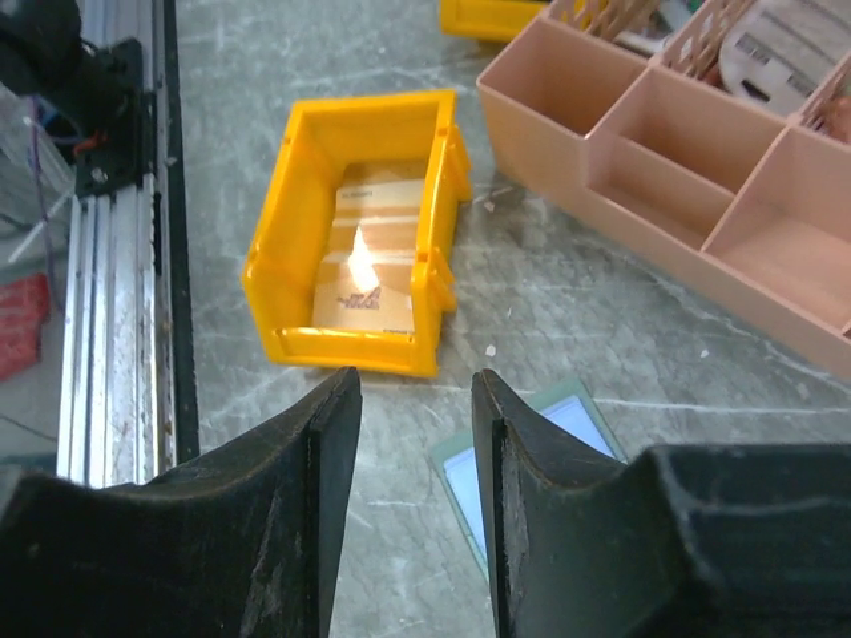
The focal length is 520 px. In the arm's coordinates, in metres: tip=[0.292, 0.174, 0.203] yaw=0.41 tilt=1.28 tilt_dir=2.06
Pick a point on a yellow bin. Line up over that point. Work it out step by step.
Yellow bin: at (347, 275)
Where the gripper would land: (508, 456)
Error right in the image ≈ -0.107 m
Error up in the image ≈ 0.128 m
Image right, in the arm's axes = (cos(yaw), sin(yaw)) = (cos(0.41), sin(0.41)) = (0.917, 0.399)
Image up, in the arm's axes = (-sin(yaw), cos(yaw)) = (-0.399, 0.917)
Move = error right · image right + error up · image up = -0.107 · (0.917, 0.399) + 0.128 · (-0.399, 0.917) = (-0.149, 0.075) m
New position = tip + move = (0.292, 0.174) + (-0.149, 0.075) = (0.143, 0.249) m
Distance to move = √((-0.149)² + 0.075²) = 0.167 m
Lined up to begin with (within 0.02 m)? 0.167 ≥ 0.02, so no
